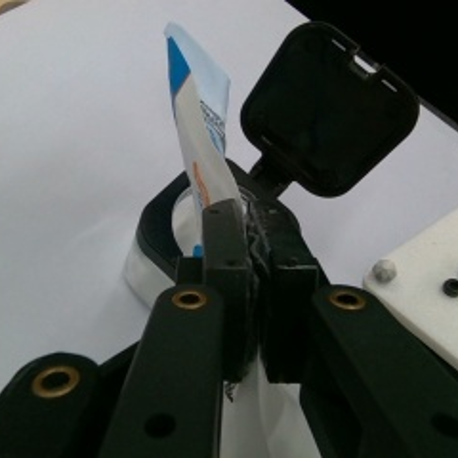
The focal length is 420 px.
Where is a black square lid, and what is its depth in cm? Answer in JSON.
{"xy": [331, 109], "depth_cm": 20.3}
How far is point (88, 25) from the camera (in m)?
0.362
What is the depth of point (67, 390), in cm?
5.7
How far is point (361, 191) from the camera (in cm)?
36.5
